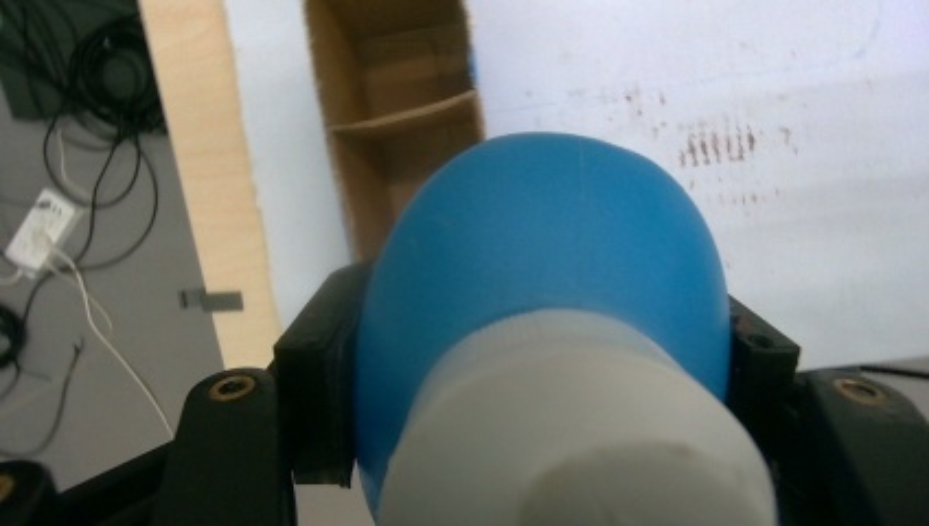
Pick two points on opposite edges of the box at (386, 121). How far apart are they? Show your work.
Real span ≈ 10.1 cm
Edges: (326, 131), (478, 107)
Span in pixels = √((478 - 326)² + (131 - 107)²) = 154 px
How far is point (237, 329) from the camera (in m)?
0.52
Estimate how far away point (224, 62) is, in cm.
46.8
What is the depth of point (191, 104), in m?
0.48
